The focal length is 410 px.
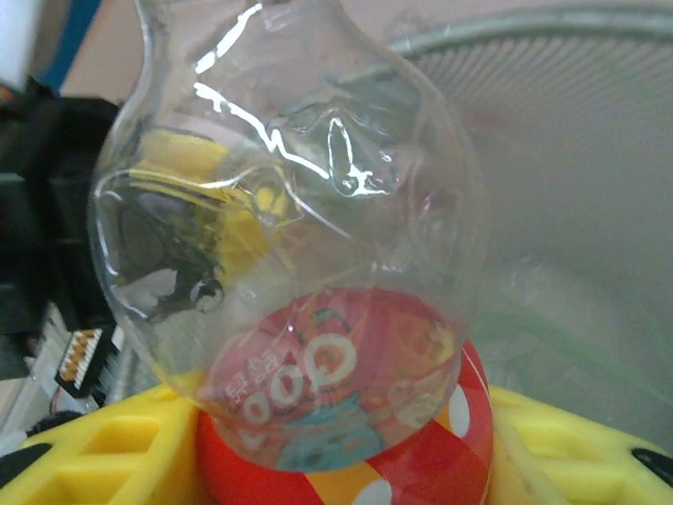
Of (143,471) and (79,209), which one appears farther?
(79,209)

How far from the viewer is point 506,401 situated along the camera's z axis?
3.10 inches

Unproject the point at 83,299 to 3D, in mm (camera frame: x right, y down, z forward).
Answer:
(-90, 17, 146)

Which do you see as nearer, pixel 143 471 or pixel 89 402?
pixel 143 471

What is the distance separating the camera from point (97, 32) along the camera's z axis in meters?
0.562

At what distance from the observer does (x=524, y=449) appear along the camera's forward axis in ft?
0.204

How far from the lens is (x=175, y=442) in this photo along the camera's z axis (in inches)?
2.52

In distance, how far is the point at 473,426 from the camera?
7.0 centimetres

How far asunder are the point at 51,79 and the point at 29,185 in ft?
1.842

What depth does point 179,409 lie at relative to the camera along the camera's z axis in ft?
0.244

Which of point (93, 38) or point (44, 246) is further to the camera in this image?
point (93, 38)

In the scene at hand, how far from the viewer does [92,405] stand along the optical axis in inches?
23.15

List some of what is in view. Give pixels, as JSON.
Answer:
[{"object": "held bottle", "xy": [304, 241]}]

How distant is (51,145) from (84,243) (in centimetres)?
3.2

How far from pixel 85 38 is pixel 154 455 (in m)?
0.666

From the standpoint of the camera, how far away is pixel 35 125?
136mm

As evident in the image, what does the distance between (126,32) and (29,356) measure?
60.9cm

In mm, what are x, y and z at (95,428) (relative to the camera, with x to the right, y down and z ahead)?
(-40, 29, 68)
